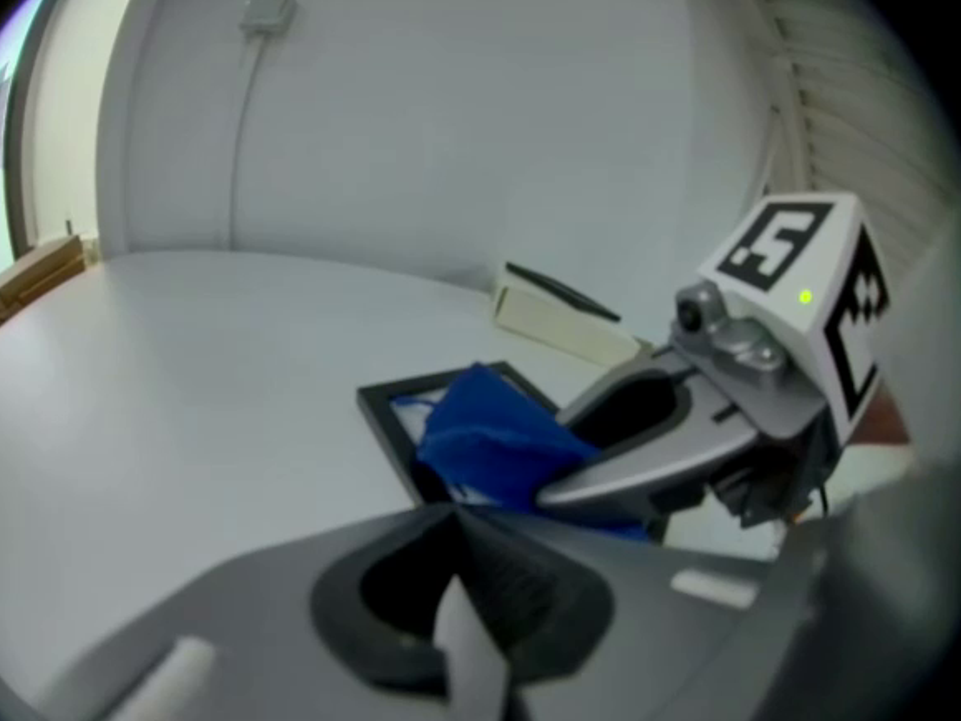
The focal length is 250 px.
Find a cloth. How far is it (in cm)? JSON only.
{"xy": [489, 438], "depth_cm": 10.4}
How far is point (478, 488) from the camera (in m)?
0.115
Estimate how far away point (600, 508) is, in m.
0.090
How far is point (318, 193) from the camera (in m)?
0.389
